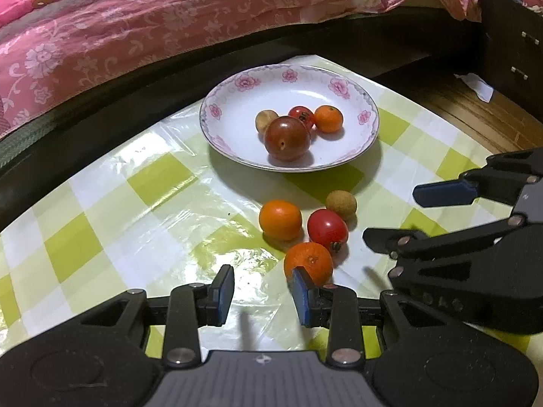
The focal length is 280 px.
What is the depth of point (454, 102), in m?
0.818
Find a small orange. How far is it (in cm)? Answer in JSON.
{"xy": [328, 117], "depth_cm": 26.5}
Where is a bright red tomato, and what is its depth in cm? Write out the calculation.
Location: (326, 228)
Edge pixels: (308, 218), (347, 240)
Size in pixels = sqrt((347 - 308)**2 + (240 - 218)**2) = 45 px
True size ~ 3.3 cm
Distance from the camera = focal length * true size / size in pixels = 280 * 3.3 / 45 = 20.5 cm
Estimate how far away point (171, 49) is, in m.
0.281
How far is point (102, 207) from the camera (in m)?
0.242
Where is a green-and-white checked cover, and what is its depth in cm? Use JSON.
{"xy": [158, 212], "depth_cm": 23.8}
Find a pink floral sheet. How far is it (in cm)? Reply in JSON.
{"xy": [95, 13], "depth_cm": 21.1}
